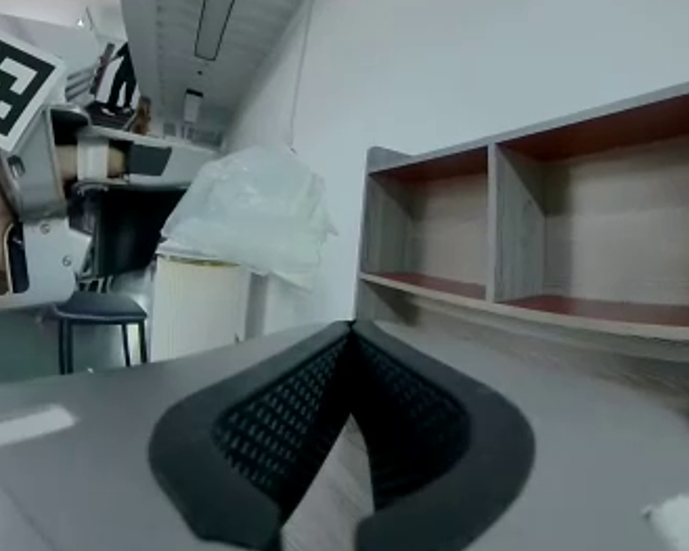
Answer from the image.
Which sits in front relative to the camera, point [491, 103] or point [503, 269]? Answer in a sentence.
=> Out of point [491, 103] and point [503, 269], closest to the camera is point [503, 269].
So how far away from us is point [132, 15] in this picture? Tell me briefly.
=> Point [132, 15] is at a depth of 138.1cm.
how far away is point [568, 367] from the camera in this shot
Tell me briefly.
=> Point [568, 367] sits 34.4cm from the camera.
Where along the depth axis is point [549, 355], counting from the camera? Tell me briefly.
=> The photo places point [549, 355] at a depth of 36.6cm.
